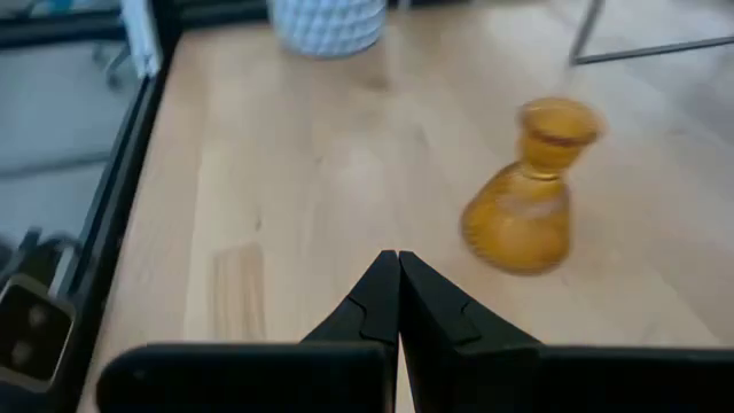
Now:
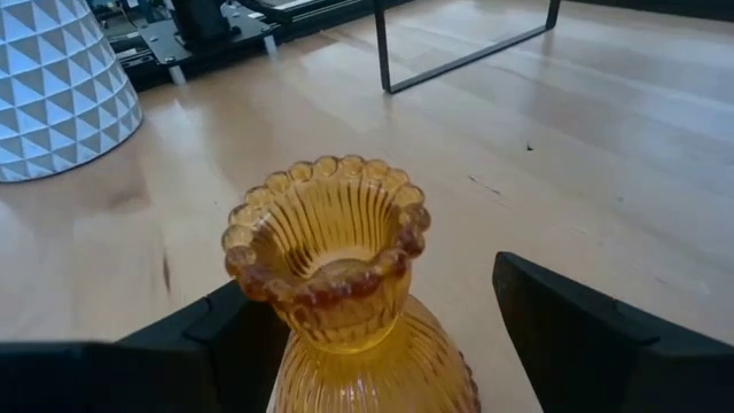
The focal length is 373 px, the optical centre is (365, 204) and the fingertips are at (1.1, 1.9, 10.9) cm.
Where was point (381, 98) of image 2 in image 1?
[567, 64]
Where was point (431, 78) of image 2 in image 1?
[615, 59]
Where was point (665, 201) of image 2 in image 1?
out of view
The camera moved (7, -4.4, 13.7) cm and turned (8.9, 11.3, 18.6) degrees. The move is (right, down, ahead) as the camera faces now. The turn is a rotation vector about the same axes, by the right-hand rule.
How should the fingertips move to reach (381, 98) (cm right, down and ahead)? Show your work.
Same point in image 1: (567, 64)
Lens distortion: small
Without the rotation = (567, 64) rotated by (-8.9, -11.3, -18.6) degrees = (435, 95)
Disparity in x = 435 - 381 = 54 px
Pixels from centre = 435 - 365 = 70 px
Depth = (focal length × move right - pixels from centre × move ahead) / disparity = (373 × 7 - 70 × 13.7) / 54 = (2611 - 959) / 54 = 1652 / 54 = 30.6 cm
Right of the camera = (x - centre x) × depth / focal length = (381 - 365) × 30.6 / 373 = 1.3 cm
Down from the camera = (y - centre y) × depth / focal length = (98 - 204) × 30.6 / 373 = -8.7 cm
From the fingertips = (right, down, depth) - fingertips = (1.3, -8.7, 30.6) - (1.1, 1.9, 10.9) = (0.2, -10.6, 19.7) cm
Between the fingers? no
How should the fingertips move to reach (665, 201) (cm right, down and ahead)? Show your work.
Same point in image 1: out of view, so can't triangulate
Estimated depth ≈ 17.8 cm
Right of the camera ≈ 14.5 cm
Down from the camera ≈ -0.1 cm
From the fingertips = (right, down, depth) - fingertips = (14.5, -0.1, 17.8) - (1.1, 1.9, 10.9) = (13.4, -2.0, 6.9) cm
Between the fingers? no
